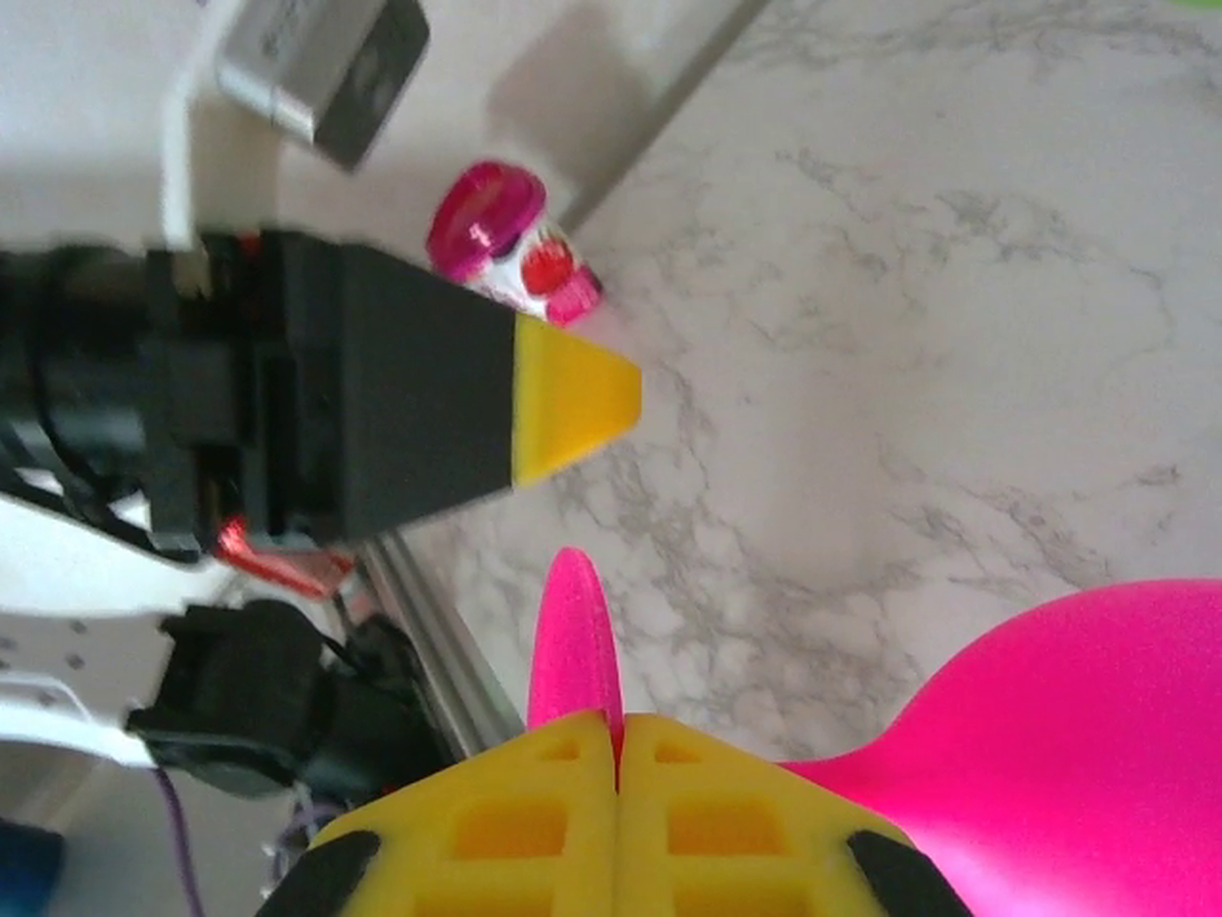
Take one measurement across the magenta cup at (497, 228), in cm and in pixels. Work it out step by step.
True size ≈ 11.5 cm
Endpoints: (441, 203), (592, 272)
Size in pixels = √((592 − 441)² + (272 − 203)²) = 166 px
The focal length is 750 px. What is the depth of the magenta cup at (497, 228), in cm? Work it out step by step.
Distance from the camera = focal length × true size / size in pixels = 750 × 11.5 / 166 = 52.0 cm
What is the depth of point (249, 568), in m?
0.532
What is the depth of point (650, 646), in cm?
38.7
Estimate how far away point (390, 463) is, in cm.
14.6
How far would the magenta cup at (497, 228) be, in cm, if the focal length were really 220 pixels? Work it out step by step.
Distance from the camera = focal length × true size / size in pixels = 220 × 11.5 / 166 = 15.2 cm
